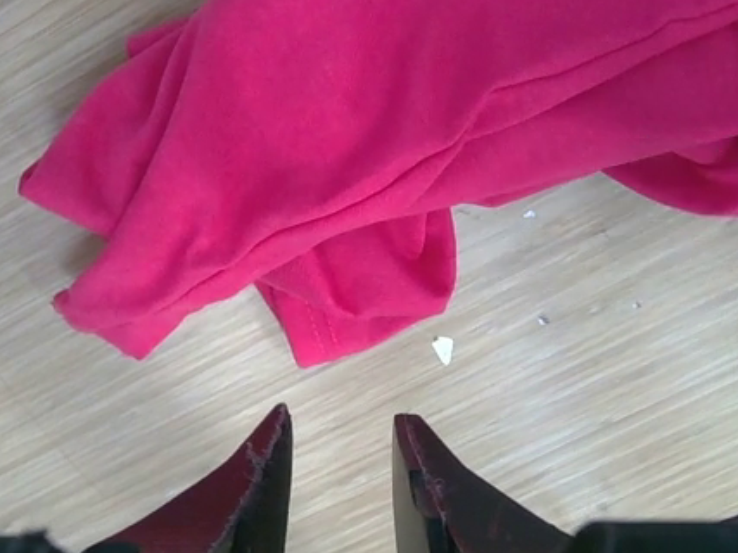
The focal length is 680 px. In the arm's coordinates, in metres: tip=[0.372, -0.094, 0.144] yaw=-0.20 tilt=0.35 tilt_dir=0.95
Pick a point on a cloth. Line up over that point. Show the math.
Cloth: pixel (391, 71)
Spot straight below the gripper: (309, 255)
Offset right in the image: about 0.028 m
Offset up in the image: about 0.055 m
Image right, in the arm's axes = (cos(yaw), sin(yaw)) = (cos(-0.20), sin(-0.20)) = (0.980, -0.199)
Image up, in the arm's axes = (-sin(yaw), cos(yaw)) = (0.199, 0.980)
Move = offset right * image right + offset up * image up = 0.028 * (0.980, -0.199) + 0.055 * (0.199, 0.980) = (0.038, 0.048) m
Target = tip + move = (0.372, -0.094) + (0.038, 0.048) = (0.410, -0.046) m
Distance to move = sqrt(0.038^2 + 0.048^2) = 0.061 m
Already lined up (within 0.02 m)? 0.061 >= 0.02, so no
